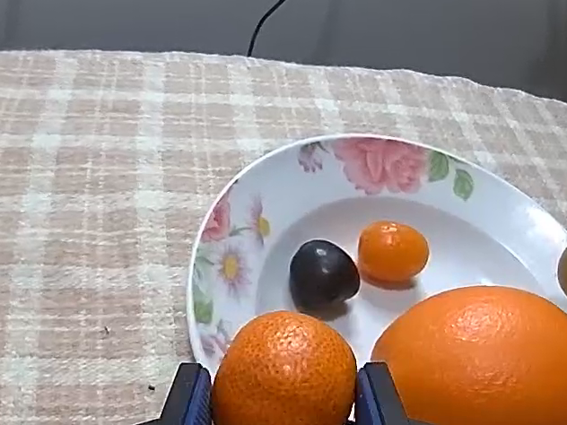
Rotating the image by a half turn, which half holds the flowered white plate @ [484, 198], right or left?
Left

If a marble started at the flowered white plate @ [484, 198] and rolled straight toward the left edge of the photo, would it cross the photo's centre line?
Yes

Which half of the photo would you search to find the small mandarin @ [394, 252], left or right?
Right

